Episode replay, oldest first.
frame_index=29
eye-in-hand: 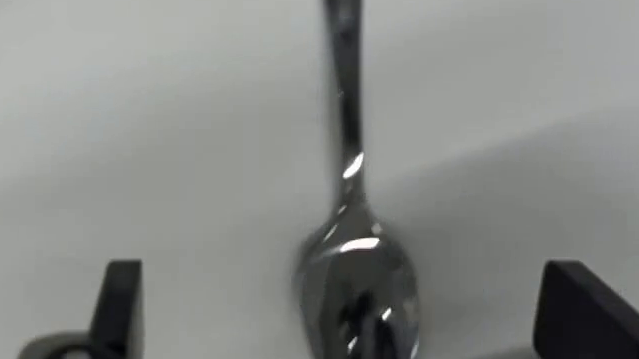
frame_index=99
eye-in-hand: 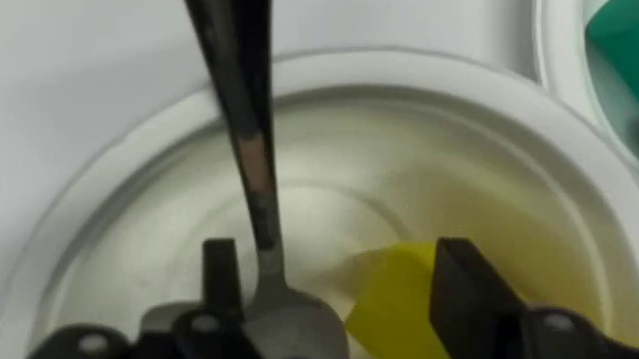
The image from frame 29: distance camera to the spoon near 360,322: 24.6cm
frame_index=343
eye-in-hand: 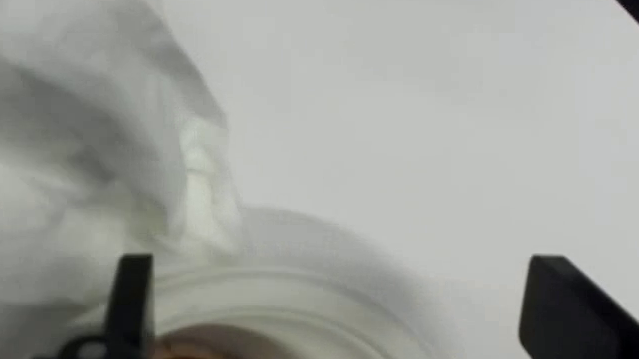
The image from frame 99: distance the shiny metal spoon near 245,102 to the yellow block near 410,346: 7.5cm
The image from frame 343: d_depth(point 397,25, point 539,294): 3.9cm
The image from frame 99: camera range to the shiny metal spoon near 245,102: 13.9cm
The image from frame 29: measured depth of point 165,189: 22.9cm
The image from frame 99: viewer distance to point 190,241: 18.3cm
